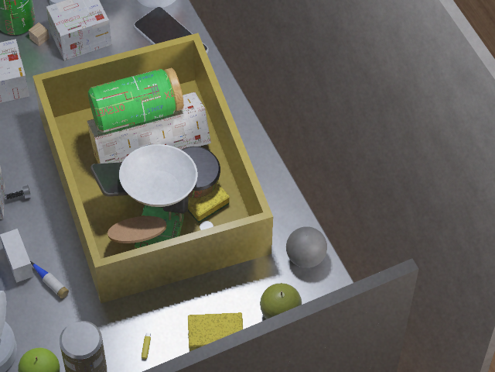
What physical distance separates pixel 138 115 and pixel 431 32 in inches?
20.05

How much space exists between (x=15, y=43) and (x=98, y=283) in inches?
20.64

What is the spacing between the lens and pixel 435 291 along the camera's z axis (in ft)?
9.557

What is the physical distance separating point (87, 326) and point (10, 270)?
25.6 cm

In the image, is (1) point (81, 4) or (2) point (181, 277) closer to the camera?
(2) point (181, 277)

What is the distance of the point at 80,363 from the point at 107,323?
0.164 meters

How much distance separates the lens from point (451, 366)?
2.991 meters

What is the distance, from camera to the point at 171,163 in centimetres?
252.2

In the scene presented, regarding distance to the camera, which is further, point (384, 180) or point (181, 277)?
point (384, 180)

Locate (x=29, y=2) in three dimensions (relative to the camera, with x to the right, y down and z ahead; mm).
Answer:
(-398, -334, 2724)

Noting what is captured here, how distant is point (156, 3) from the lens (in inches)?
110.16

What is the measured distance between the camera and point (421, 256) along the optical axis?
2.918 m

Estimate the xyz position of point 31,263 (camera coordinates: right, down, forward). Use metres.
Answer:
(-0.362, 0.129, 2.497)

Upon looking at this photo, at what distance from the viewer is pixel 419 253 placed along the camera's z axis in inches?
114.97

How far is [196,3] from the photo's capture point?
380.4 centimetres

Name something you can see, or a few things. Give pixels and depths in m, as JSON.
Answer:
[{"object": "block", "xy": [39, 34], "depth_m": 2.740}, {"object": "jar", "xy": [135, 99], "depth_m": 2.501}]

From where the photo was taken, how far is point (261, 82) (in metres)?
3.509

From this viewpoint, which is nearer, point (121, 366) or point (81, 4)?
point (121, 366)
